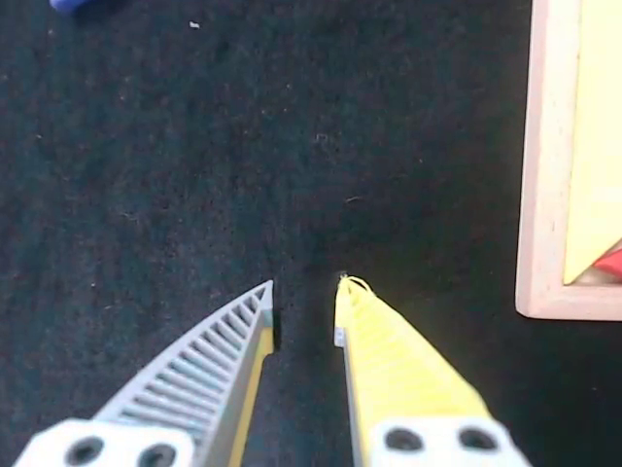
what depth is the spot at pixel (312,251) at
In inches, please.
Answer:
5.5 inches
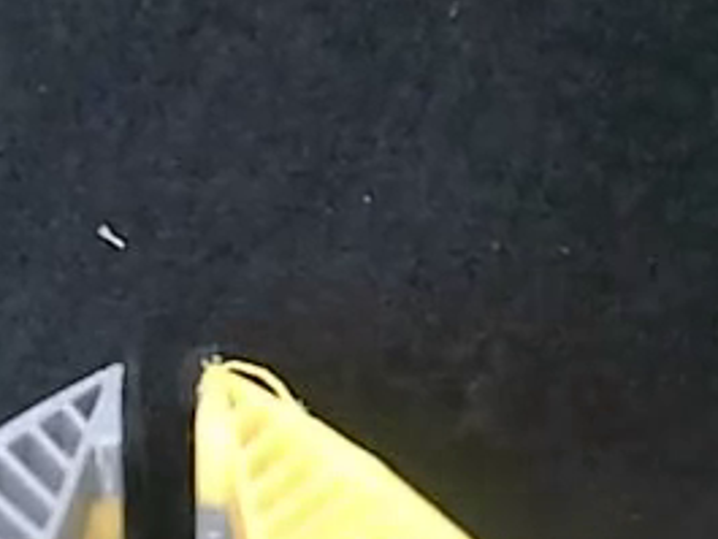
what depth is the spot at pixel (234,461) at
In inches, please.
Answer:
4.6 inches
